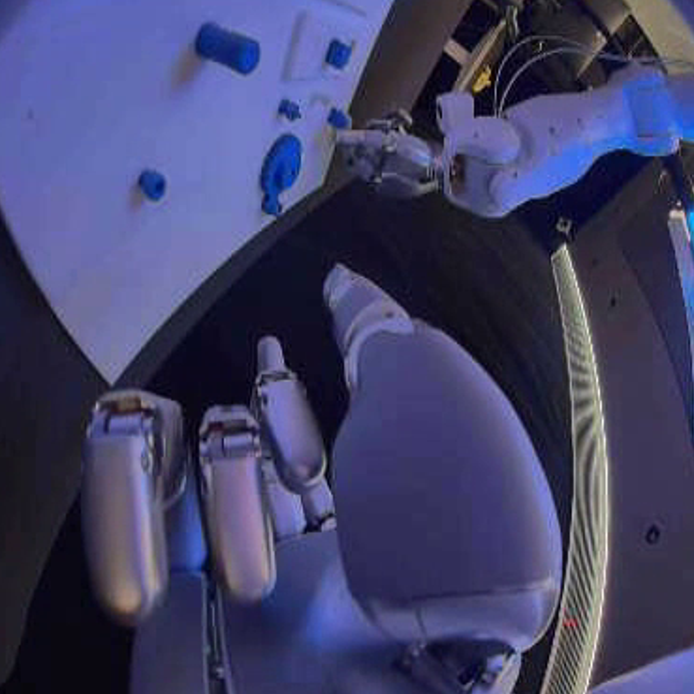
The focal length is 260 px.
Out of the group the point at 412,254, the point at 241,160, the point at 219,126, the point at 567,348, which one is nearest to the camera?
the point at 219,126

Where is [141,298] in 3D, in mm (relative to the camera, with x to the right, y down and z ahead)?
(-176, -38, 176)

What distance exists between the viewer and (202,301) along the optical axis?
28.1 centimetres

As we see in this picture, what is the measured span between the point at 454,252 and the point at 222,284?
118.4 centimetres

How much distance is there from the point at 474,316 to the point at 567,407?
2.718 ft

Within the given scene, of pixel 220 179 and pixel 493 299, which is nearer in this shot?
pixel 220 179

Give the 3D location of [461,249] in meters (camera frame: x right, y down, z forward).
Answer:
(0.607, -0.427, 1.248)

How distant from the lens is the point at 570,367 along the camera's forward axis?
1.309m

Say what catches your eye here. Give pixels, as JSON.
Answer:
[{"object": "board", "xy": [70, 138]}]

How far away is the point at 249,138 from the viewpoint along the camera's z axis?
0.640 ft

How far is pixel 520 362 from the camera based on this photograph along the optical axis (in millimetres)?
1089

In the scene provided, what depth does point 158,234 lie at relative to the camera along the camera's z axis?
16.1 cm

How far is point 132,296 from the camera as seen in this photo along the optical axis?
16.3 centimetres

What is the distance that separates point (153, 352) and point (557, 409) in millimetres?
1655

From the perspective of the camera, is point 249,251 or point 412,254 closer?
point 249,251

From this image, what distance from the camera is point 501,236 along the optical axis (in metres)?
1.556

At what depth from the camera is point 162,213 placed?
0.154m

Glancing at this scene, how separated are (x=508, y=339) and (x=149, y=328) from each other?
4.429 ft
